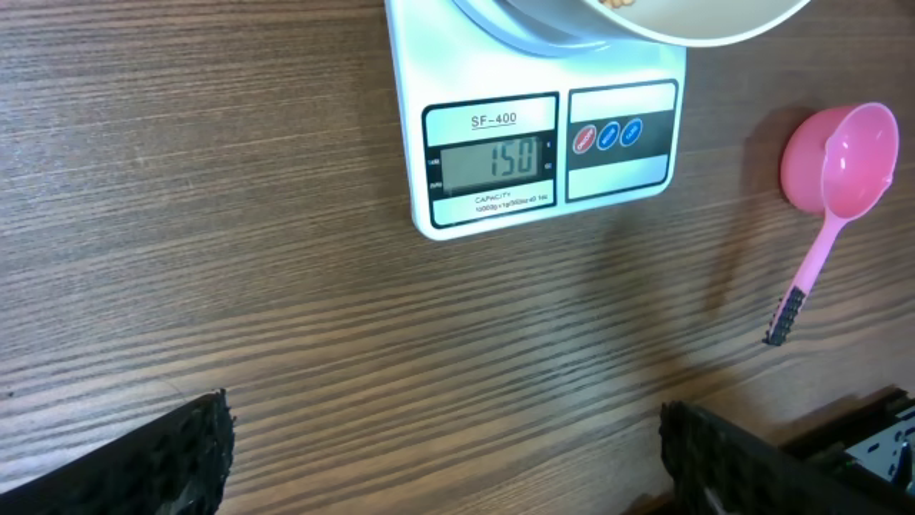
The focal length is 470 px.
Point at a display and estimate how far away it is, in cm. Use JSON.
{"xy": [496, 162], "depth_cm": 21.5}
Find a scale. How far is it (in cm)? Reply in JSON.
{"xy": [541, 109], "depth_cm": 21.3}
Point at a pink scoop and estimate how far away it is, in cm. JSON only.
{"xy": [839, 176], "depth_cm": 31.4}
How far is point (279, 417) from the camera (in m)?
0.225
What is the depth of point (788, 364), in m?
0.371
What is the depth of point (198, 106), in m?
0.181
